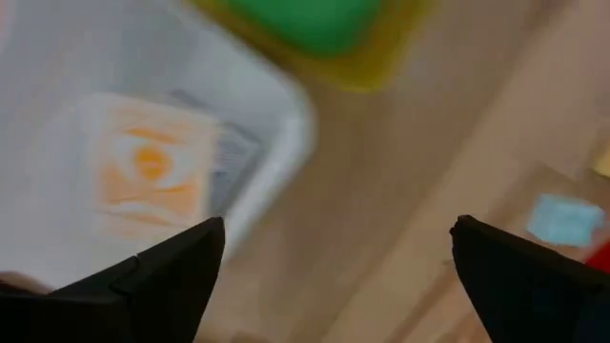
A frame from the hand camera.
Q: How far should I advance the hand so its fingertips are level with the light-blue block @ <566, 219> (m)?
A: About 0.096 m along the axis.
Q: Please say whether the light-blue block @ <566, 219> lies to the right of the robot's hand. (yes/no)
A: yes
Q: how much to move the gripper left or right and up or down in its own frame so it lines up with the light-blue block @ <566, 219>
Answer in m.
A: Shift 0.172 m to the right and 0.048 m down.
